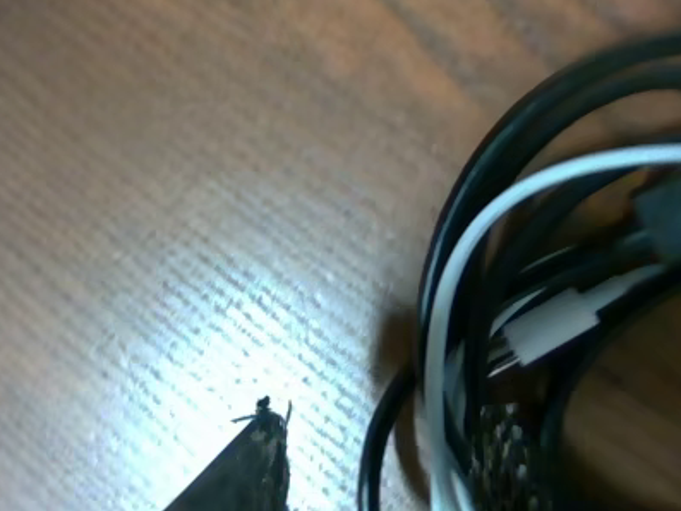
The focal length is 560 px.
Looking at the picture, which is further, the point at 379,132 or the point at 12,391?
the point at 12,391

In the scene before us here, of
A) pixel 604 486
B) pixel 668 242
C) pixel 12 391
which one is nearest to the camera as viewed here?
pixel 668 242

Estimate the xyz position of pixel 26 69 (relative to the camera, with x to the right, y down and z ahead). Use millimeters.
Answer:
(-75, -44, 136)

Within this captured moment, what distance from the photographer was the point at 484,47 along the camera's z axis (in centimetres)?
11.1

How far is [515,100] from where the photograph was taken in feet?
0.361

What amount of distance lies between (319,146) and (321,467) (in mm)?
72

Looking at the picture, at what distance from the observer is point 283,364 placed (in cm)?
12.6

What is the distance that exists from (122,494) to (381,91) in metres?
0.114

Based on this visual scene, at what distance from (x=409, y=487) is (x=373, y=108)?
0.083m

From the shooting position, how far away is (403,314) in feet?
0.390

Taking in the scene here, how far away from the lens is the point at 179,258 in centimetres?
13.0

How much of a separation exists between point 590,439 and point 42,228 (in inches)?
5.29

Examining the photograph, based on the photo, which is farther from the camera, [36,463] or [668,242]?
[36,463]

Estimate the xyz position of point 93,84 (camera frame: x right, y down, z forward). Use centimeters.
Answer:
(-5.7, -4.0, 13.2)

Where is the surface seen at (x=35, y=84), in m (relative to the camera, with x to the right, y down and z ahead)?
(-0.072, -0.041, 0.136)

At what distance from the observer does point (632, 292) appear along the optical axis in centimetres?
10.2

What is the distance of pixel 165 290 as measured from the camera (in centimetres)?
13.2

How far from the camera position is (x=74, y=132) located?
134 mm

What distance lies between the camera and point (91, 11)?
0.131m

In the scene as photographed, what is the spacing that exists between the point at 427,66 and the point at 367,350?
0.061 meters

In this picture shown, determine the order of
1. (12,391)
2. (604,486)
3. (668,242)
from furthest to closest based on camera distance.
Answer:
1. (12,391)
2. (604,486)
3. (668,242)

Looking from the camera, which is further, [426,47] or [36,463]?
[36,463]

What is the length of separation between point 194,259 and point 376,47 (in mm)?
62
